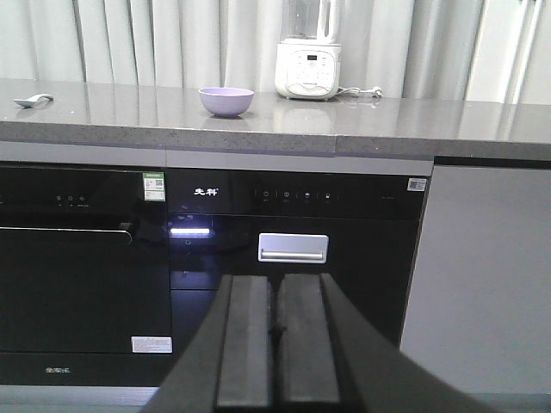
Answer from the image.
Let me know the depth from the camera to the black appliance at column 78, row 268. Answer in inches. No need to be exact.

The black appliance at column 78, row 268 sits about 40 inches away.

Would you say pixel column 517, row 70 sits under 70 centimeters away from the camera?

No.

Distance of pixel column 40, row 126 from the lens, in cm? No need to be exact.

Pixel column 40, row 126 sits about 89 centimeters away.

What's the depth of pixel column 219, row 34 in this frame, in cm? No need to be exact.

About 145 centimeters from the camera.

